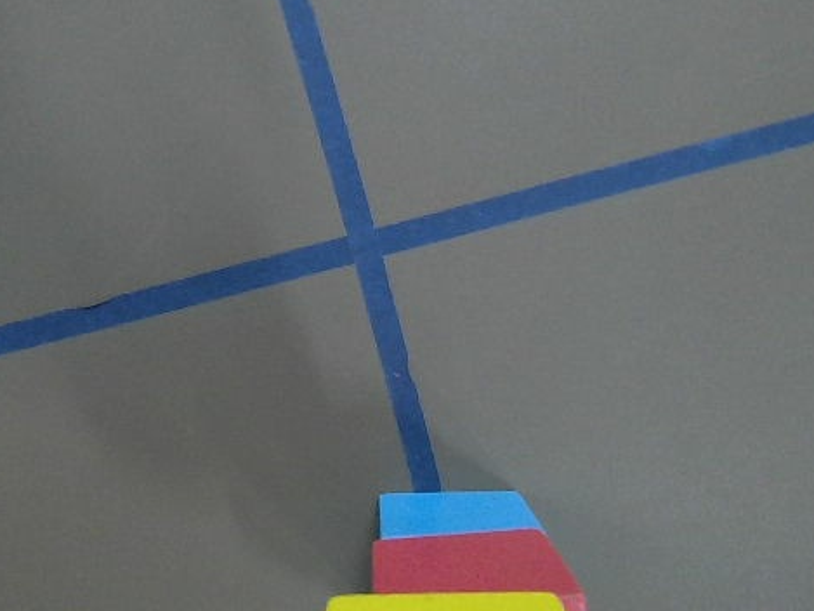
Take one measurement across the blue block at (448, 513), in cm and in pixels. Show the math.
Actual size ≈ 4.9 cm
Opposite edges: (380, 516), (531, 511)
Size in pixels = √((531 - 380)² + (516 - 511)²) = 151 px
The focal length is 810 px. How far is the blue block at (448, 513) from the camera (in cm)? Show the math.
Depth = focal length · actual size / size in pixels = 810 · 4.9 / 151 = 26.3 cm
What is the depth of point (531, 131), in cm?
27.8
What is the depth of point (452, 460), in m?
0.289
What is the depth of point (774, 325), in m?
0.286
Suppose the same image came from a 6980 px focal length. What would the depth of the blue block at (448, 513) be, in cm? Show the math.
Depth = focal length · actual size / size in pixels = 6980 · 4.9 / 151 = 226.5 cm
